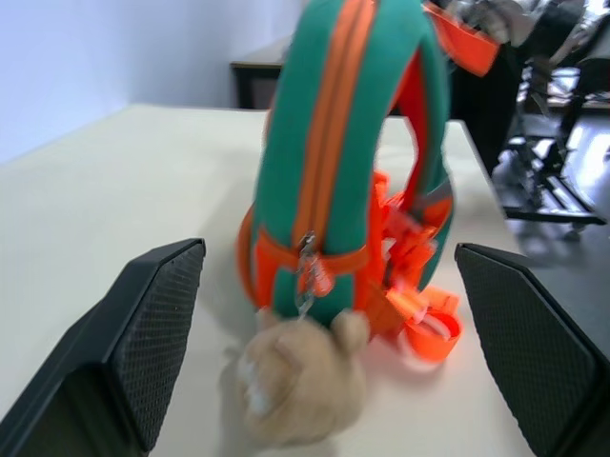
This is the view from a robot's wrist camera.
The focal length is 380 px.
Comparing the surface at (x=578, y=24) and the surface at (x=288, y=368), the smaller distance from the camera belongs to the surface at (x=288, y=368).
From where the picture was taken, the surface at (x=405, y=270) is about 0.244 meters away.
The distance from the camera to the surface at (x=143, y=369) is 0.066 meters.
